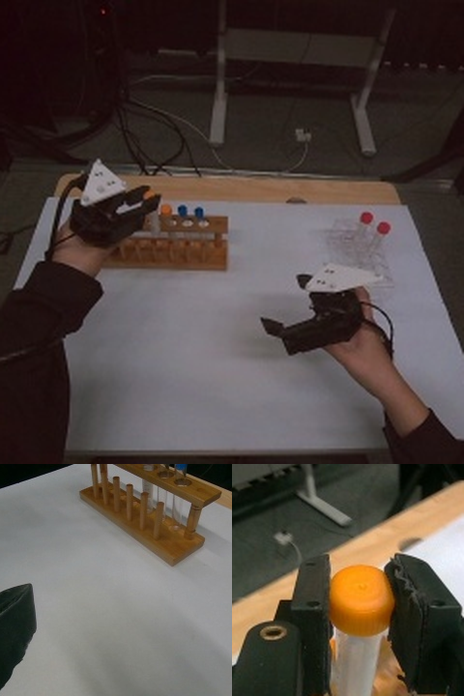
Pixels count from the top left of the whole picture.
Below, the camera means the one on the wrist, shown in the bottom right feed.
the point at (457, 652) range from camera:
7.1 cm
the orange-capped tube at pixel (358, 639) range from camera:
9.4 cm
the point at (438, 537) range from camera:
48.8 cm
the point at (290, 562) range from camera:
146.3 cm
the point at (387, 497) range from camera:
185.4 cm
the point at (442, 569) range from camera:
43.0 cm
